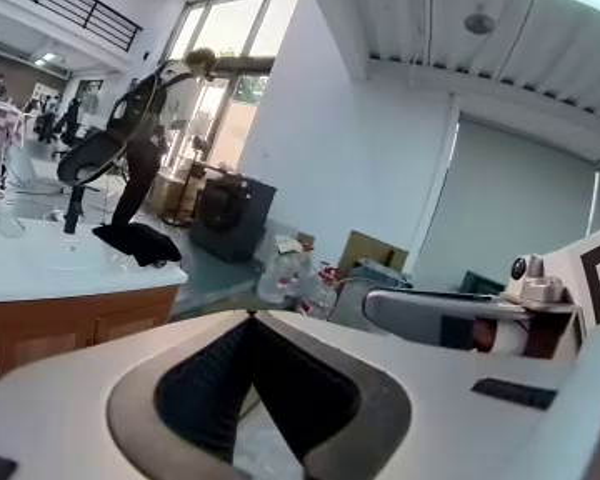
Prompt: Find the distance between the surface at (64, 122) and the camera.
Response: 3.07 m

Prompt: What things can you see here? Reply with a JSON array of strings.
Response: ["person", "windows", "washing machine", "white countertop", "wooden cabinet", "black cloth", "faucet", "clear plastic bottles", "railing", "gripper"]

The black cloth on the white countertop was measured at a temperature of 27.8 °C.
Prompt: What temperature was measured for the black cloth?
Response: The black cloth was measured at 27.8 °C.

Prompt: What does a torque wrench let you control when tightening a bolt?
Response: It lets you control how much turning force is applied to the bolt.

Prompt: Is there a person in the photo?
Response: Yes, a person is standing near the tall windows.

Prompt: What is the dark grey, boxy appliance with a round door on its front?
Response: A washing machine.

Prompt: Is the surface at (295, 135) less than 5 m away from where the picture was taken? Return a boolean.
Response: True

